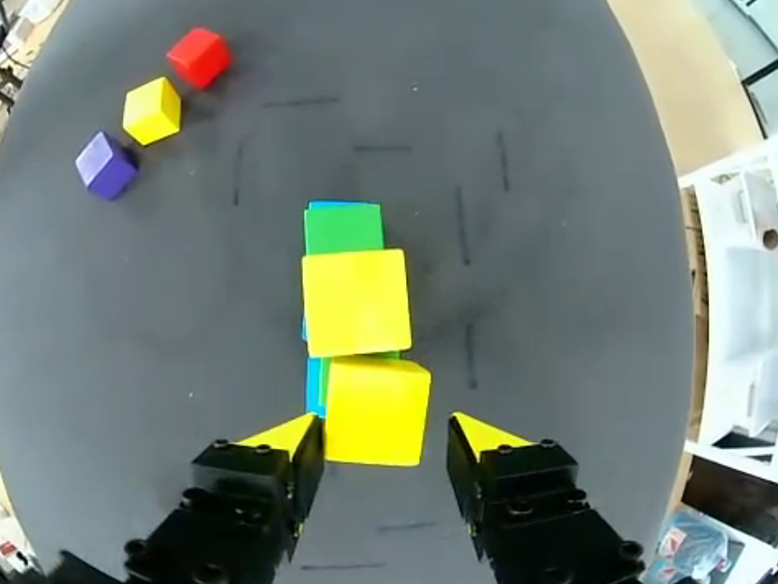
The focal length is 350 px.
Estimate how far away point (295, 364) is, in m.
0.181
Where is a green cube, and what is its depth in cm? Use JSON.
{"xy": [344, 229], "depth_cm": 13.0}
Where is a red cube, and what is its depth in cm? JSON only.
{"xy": [198, 56], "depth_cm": 15.5}
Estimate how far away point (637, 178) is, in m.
0.213
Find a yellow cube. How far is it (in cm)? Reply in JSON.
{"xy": [377, 395], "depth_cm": 9.8}
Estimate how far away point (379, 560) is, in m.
0.178
